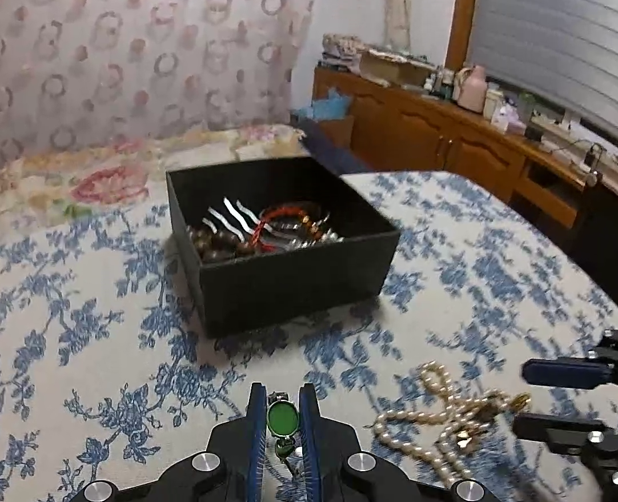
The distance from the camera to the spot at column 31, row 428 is 12.8 cm.
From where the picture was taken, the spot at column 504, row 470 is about 14.9 cm away.
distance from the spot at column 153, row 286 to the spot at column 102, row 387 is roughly 8.6 cm
